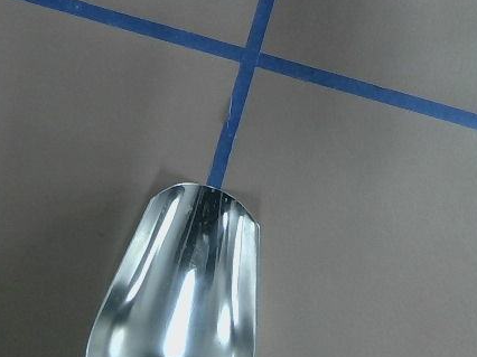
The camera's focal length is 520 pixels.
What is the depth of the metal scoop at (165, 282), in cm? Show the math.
True span: about 8.7 cm
Edge pixels: (113, 281), (255, 286)
Span in the image = sqrt((255 - 113)^2 + (286 - 281)^2) = 142 px
Distance from the camera = focal length * true span / span in the image = 520 * 8.7 / 142 = 31.9 cm
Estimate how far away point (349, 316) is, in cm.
33.9
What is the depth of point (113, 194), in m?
0.34
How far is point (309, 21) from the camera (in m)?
0.34
